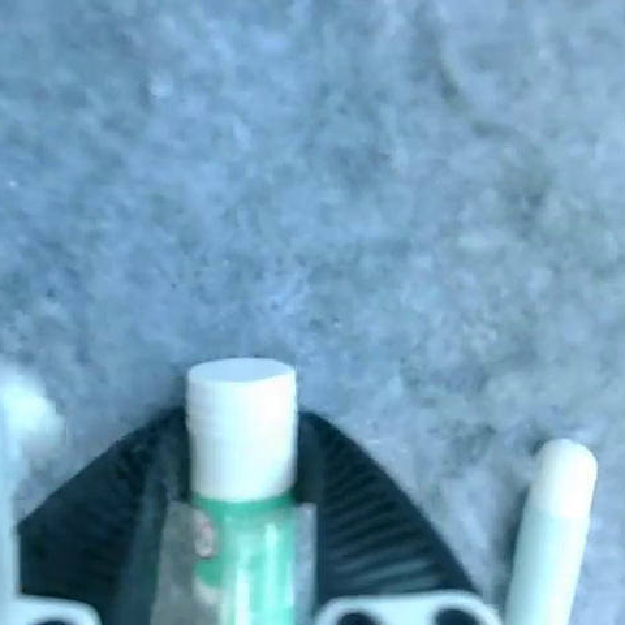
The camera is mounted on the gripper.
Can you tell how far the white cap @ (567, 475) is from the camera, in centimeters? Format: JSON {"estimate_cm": 12.3}
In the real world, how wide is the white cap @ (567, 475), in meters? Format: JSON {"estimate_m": 0.012}
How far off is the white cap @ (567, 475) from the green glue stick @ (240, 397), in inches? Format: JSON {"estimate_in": 2.9}
